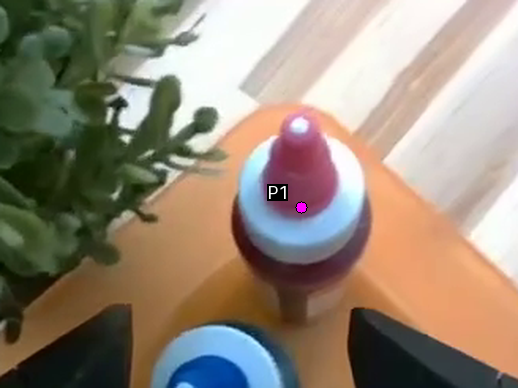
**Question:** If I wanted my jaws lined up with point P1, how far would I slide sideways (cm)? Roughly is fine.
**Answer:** right 1 centimeter

